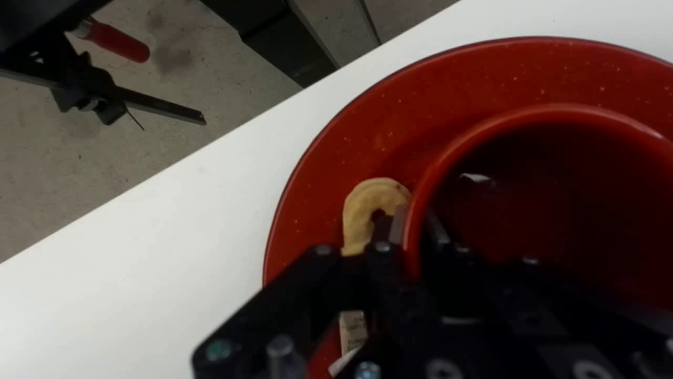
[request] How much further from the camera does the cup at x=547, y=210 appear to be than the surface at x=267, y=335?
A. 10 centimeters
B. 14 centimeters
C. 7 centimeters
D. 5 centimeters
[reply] A
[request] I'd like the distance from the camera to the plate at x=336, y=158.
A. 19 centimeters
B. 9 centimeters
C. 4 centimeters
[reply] A
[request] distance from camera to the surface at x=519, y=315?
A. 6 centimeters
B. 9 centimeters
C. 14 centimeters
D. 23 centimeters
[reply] B
